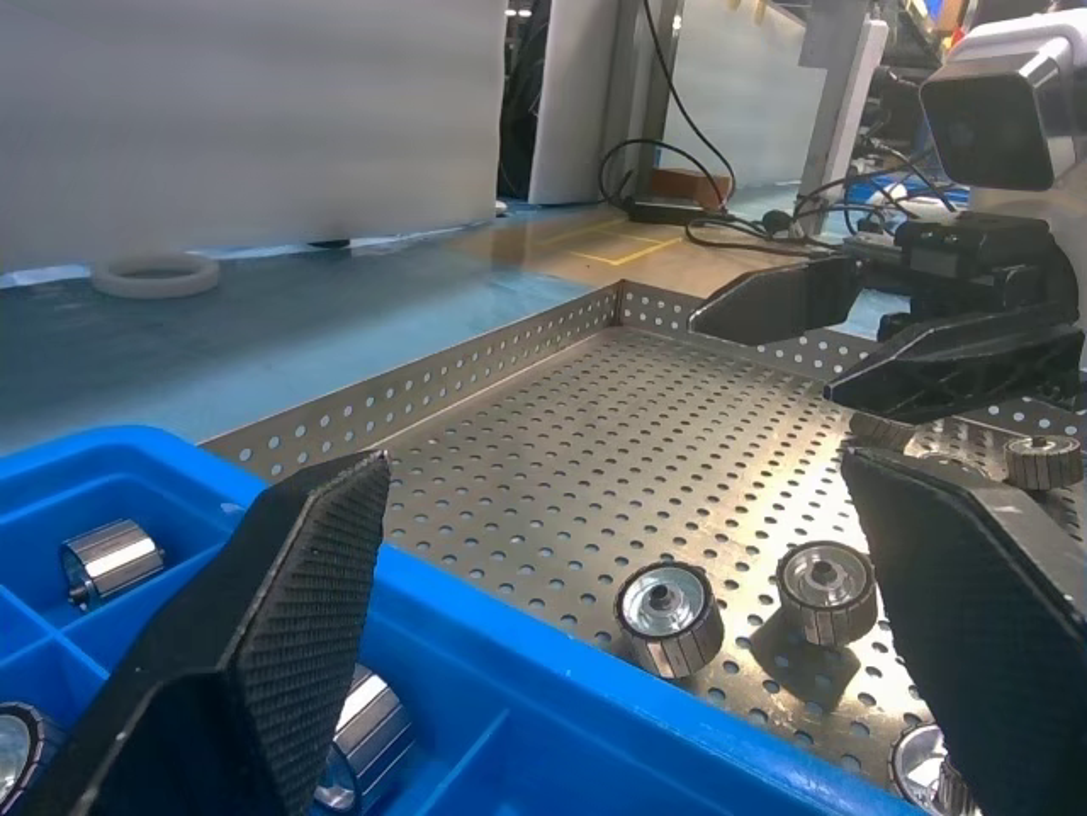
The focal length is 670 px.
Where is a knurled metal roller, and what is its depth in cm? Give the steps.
Position in the image: (824, 578)
Edges: (827, 543), (827, 645)
Span in the image = 645 - 543 = 102 px
Actual span ~ 3.9 cm
Depth = focal length * actual span / span in the image = 670 * 3.9 / 102 = 25.6 cm
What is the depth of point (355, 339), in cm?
49.6
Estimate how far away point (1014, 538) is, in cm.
6.9
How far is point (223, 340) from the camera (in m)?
0.468
